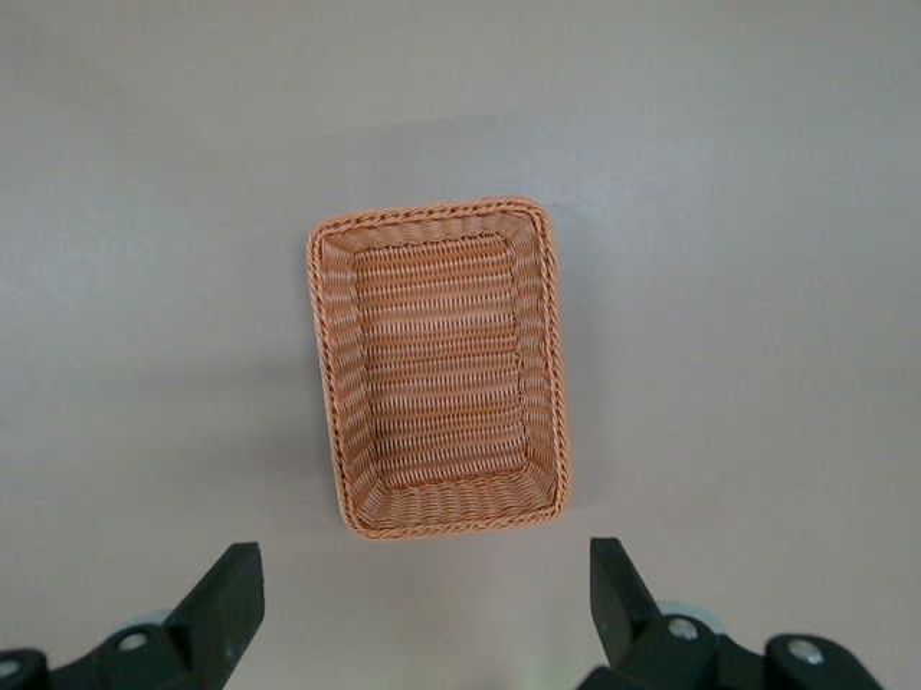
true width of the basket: 24.1 cm
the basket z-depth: 61.4 cm
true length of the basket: 33.8 cm
